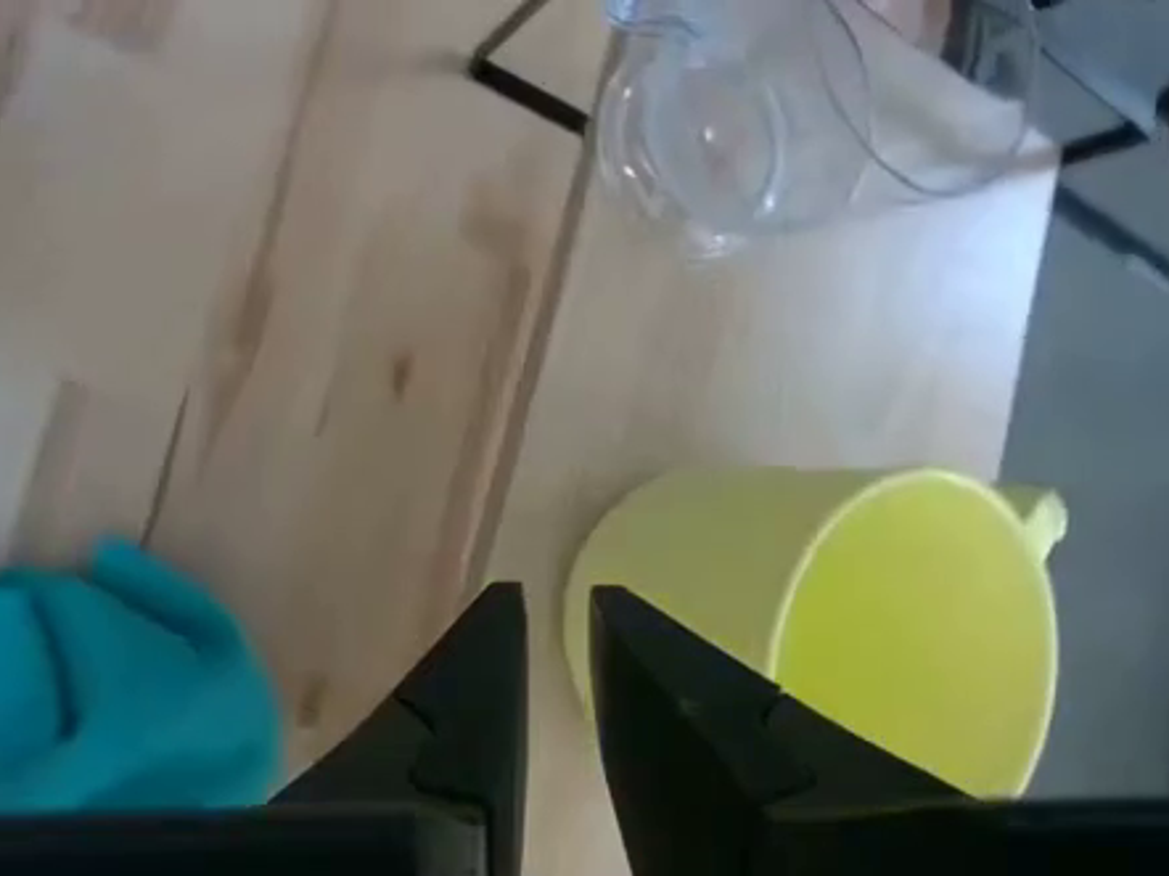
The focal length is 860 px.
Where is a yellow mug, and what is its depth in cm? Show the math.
Location: (855, 578)
Edges: (579, 558), (1056, 652)
Span in the image = sqrt((1056 - 579)^2 + (652 - 558)^2) = 486 px
Physical span: about 11.5 cm
Depth = focal length * physical span / span in the image = 860 * 11.5 / 486 = 20.3 cm
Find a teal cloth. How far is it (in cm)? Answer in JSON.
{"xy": [72, 692], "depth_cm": 28.9}
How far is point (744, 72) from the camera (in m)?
0.269
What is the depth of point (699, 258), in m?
0.261
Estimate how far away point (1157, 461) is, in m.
2.057
